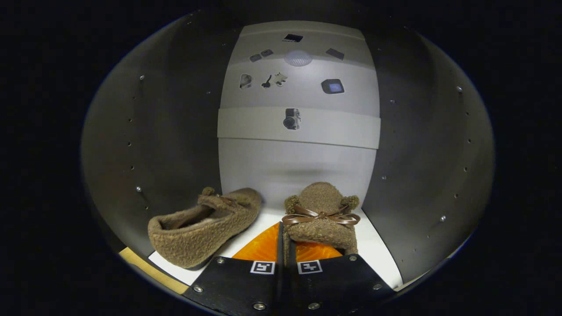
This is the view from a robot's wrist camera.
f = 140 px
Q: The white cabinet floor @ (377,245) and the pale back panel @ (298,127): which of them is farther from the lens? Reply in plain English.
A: It's the pale back panel.
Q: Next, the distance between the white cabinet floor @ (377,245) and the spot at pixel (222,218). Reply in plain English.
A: Roughly 242 mm.
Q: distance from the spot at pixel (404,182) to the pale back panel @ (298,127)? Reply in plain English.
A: Estimated: 211 mm.
